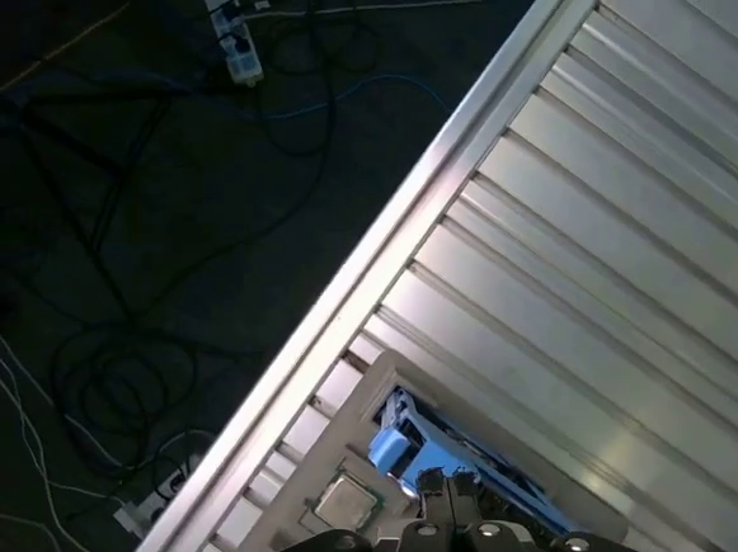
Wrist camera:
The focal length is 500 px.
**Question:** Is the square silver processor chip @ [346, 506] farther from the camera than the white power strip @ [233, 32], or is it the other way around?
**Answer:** the white power strip

